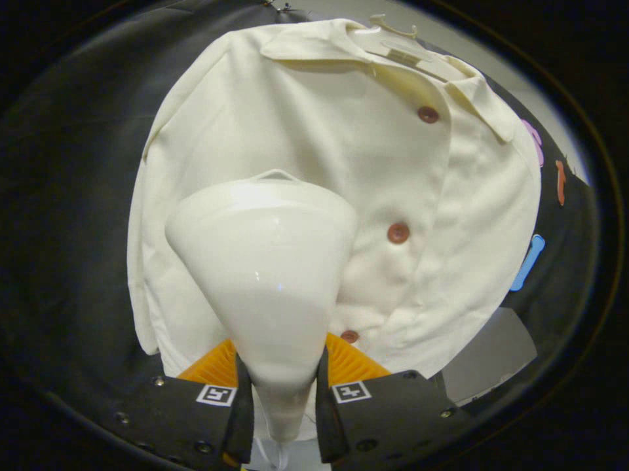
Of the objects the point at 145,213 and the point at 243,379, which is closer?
the point at 243,379

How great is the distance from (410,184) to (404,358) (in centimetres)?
18.5

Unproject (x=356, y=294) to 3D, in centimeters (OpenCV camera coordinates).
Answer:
(3.2, 4.9, 14.8)

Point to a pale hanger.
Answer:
[396, 29]

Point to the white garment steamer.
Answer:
[268, 261]

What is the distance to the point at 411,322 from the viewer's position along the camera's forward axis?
6.08 inches

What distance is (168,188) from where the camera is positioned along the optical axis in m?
0.142

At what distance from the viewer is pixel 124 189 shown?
248 millimetres

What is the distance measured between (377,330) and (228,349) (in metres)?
0.117

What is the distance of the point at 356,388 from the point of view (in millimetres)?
61

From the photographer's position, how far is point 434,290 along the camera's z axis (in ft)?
0.494

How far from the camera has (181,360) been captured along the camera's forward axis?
181 mm

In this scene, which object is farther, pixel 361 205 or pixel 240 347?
pixel 361 205

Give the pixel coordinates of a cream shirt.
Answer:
(333, 150)

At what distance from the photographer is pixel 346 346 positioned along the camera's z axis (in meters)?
0.111

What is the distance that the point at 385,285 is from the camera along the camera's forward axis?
0.146 meters

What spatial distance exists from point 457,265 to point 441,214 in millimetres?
53

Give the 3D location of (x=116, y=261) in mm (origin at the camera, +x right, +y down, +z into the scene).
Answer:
(-384, 56, 272)

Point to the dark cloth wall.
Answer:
(58, 229)

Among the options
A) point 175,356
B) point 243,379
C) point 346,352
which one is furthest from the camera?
point 175,356

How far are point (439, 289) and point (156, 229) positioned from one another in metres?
0.252
